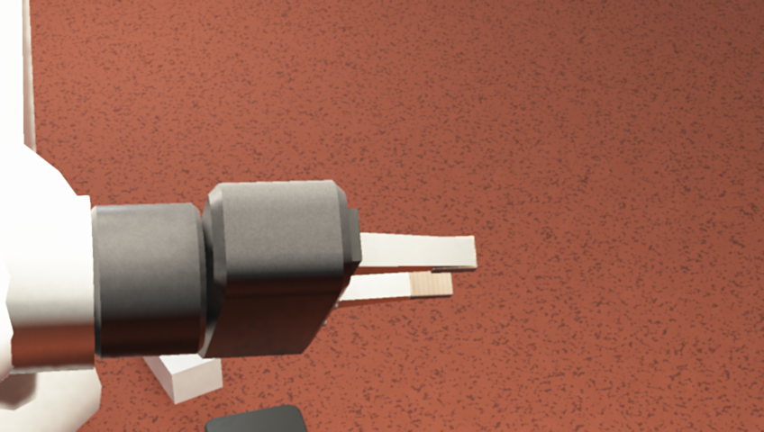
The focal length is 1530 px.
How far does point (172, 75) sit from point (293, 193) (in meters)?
1.01

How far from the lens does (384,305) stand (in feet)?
4.33

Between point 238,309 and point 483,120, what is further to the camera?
point 483,120

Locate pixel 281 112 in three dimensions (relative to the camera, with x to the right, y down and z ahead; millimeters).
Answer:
(-104, -107, 1580)

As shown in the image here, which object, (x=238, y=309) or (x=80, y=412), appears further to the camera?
(x=80, y=412)

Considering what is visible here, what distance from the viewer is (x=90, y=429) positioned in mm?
1193

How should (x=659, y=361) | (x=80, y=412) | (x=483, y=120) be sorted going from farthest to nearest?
1. (x=483, y=120)
2. (x=659, y=361)
3. (x=80, y=412)

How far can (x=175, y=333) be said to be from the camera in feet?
2.26

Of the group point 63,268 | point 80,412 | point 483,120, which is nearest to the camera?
point 63,268

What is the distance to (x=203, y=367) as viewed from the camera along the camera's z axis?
1212mm

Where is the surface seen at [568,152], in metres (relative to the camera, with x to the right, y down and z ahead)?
(0.186, -0.063, 1.517)

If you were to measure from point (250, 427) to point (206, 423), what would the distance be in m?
0.04

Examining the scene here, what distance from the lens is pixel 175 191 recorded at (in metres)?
1.46

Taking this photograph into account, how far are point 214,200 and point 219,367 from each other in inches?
22.87

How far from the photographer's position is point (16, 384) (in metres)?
0.97

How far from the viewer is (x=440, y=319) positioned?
130.2 centimetres

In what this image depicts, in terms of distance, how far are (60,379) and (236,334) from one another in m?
0.33

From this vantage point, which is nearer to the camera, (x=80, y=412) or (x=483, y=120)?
(x=80, y=412)

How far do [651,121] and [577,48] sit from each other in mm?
165

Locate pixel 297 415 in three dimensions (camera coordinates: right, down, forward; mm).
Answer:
(-66, 156, 1193)

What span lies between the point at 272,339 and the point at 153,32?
1.04 meters

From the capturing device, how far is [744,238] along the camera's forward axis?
1398 mm

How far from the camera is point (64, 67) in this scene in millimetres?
1658
